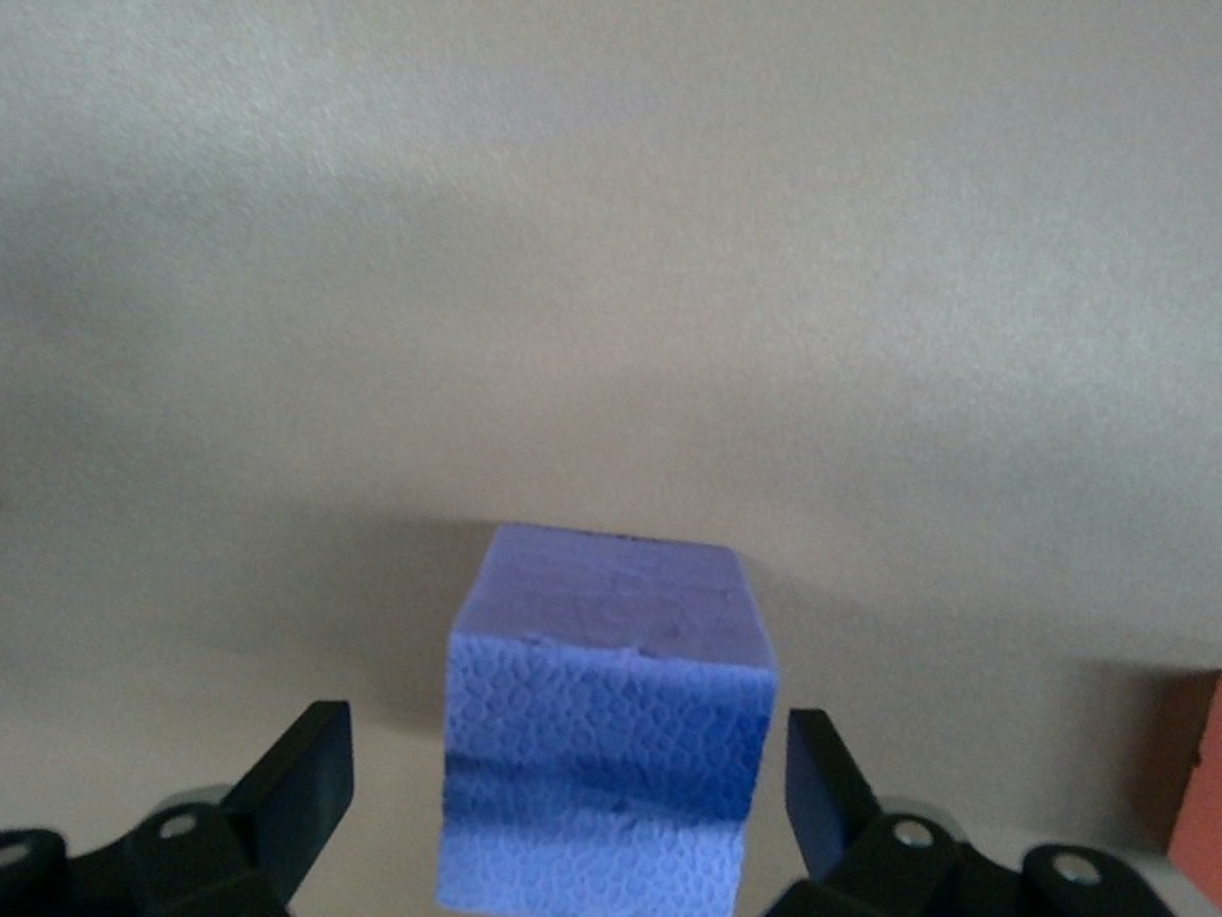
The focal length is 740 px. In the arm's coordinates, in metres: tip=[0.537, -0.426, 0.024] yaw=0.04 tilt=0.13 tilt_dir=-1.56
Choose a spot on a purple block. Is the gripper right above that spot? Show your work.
Purple block: at (608, 717)
Spot straight below the gripper: (570, 746)
Offset right in the picture ≈ 0.009 m
Offset up in the picture ≈ 0.025 m
Picture right, in the arm's axes = (cos(yaw), sin(yaw)) = (cos(0.04), sin(0.04)) = (0.999, 0.040)
Picture up, in the arm's axes = (-sin(yaw), cos(yaw)) = (-0.040, 0.999)
Move = offset right × picture right + offset up × picture up = 0.009 × (0.999, 0.040) + 0.025 × (-0.040, 0.999) = (0.008, 0.025) m
Target = tip + move = (0.537, -0.426) + (0.008, 0.025) = (0.545, -0.401) m
Length of the move = √(0.008² + 0.025²) = 0.026 m
Lined up (within 0.02 m)? 0.026 ≥ 0.02, so no
